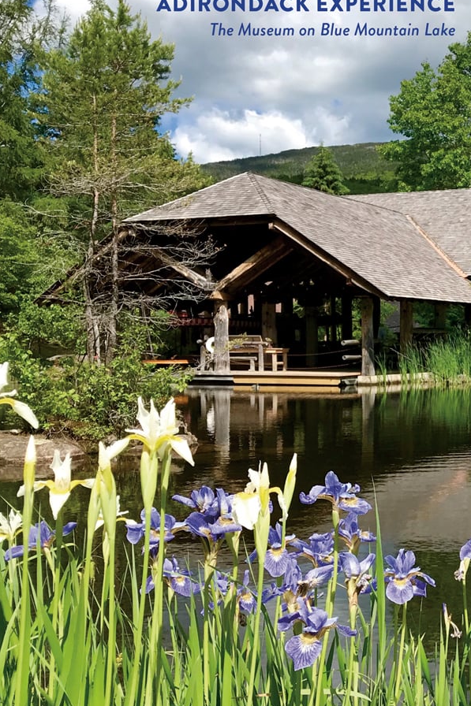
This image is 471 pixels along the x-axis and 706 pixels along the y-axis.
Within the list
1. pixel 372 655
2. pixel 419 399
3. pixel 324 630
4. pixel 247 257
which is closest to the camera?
pixel 324 630

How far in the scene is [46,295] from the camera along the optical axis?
78.4 ft

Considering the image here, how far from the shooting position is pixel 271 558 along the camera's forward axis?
2222 millimetres

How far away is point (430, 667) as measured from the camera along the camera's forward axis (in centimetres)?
430

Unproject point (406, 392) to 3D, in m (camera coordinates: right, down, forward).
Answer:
(3.99, 0.93, 20.20)

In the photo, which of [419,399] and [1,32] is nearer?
[419,399]

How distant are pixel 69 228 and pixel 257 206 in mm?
19130

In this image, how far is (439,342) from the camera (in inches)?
980

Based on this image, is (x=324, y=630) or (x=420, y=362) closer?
(x=324, y=630)

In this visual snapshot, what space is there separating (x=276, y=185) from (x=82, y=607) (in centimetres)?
2492

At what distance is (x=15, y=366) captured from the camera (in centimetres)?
1225

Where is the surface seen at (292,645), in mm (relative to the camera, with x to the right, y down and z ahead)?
(121, 625, 1853)

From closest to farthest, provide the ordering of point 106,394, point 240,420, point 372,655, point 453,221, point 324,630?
point 324,630
point 372,655
point 106,394
point 240,420
point 453,221

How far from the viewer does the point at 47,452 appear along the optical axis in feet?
34.7

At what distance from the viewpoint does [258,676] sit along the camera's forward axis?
2804mm

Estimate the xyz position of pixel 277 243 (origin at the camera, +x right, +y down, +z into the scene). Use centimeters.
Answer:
(109, -284, 2251)

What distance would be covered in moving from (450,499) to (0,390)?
296 inches

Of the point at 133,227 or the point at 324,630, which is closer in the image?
the point at 324,630

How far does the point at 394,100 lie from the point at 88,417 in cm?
3556

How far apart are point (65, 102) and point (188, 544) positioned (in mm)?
36158

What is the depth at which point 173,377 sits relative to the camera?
12.1m

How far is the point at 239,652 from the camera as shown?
2312 millimetres

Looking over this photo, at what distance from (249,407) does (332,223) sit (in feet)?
32.0
